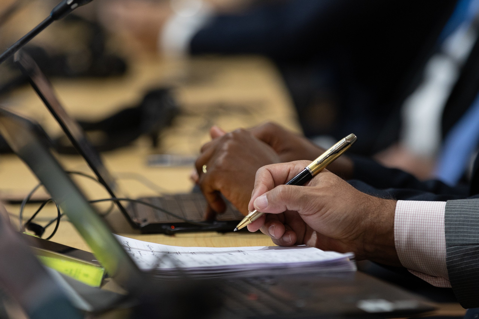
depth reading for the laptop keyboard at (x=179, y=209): 0.852 metres
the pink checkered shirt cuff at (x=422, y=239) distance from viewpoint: 0.699 metres
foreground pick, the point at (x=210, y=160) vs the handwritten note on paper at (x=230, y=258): The handwritten note on paper at (x=230, y=258)
